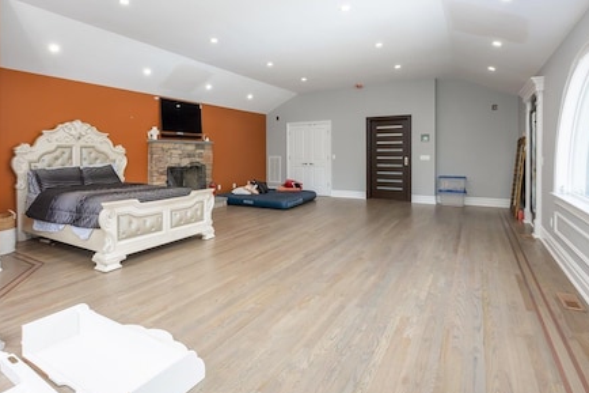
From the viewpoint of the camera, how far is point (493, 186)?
26.0ft

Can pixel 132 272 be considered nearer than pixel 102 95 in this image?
Yes

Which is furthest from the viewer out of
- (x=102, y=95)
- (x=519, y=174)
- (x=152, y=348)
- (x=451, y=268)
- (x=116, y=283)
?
(x=519, y=174)

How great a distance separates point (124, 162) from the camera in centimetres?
561

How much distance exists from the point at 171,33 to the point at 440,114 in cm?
627

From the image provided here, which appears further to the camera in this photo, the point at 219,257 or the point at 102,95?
the point at 102,95

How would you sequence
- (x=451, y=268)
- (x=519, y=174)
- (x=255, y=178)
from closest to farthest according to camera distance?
(x=451, y=268)
(x=519, y=174)
(x=255, y=178)

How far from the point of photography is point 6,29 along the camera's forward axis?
3.53 meters

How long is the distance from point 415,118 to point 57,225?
734 centimetres

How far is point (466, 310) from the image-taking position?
2.85m

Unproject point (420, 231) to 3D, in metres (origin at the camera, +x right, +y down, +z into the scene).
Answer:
(1.82, 0.48, 5.43)

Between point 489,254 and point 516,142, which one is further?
point 516,142

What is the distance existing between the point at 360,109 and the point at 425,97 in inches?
58.8

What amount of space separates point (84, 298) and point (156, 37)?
11.7 ft

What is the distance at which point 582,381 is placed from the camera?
2.09 meters

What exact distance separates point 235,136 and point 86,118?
3.97 metres

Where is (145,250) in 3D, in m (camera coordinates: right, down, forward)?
(-1.83, 0.64, 4.10)

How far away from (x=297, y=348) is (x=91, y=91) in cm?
516

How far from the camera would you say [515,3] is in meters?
3.16

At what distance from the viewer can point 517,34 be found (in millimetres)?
3946

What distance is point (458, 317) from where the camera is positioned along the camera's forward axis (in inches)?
108

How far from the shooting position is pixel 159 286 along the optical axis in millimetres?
3072

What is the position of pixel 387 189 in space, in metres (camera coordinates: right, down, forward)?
(2.21, -0.22, 8.73)
